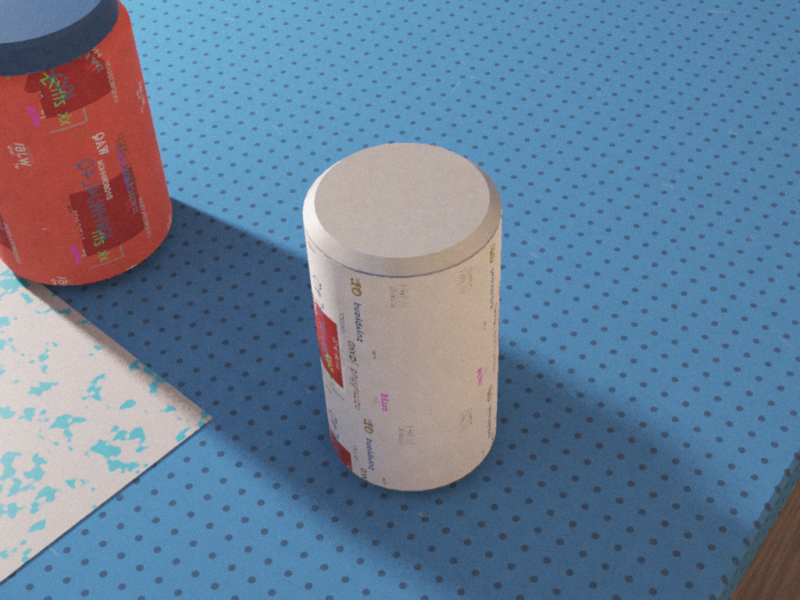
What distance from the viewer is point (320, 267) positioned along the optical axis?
16.18 inches

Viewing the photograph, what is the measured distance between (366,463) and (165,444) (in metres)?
0.09

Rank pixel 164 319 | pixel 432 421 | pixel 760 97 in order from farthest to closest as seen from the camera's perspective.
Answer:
pixel 760 97, pixel 164 319, pixel 432 421

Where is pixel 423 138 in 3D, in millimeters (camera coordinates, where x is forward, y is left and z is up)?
(633, -12, 81)

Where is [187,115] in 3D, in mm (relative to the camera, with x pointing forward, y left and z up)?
(654, 111, 96)

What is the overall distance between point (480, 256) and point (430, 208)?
2.3 centimetres

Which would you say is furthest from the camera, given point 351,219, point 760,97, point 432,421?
point 760,97

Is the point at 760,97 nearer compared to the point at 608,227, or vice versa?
the point at 608,227

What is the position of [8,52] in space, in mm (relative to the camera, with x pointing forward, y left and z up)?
(475, 148, 93)

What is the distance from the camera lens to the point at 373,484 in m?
0.48

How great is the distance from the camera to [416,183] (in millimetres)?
419

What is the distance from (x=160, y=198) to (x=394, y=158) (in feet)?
0.57

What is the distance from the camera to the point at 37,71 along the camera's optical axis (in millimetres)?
484

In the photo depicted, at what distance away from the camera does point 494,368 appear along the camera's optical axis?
0.46m

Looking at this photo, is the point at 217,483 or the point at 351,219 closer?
the point at 351,219

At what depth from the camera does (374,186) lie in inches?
16.50

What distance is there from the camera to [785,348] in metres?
0.52

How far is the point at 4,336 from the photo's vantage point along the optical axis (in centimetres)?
54.6

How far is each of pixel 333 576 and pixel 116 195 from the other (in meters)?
0.19

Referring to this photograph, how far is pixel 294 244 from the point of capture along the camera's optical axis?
0.58 metres

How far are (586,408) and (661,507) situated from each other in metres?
0.05

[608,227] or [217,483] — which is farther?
[608,227]

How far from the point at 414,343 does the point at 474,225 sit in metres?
0.04
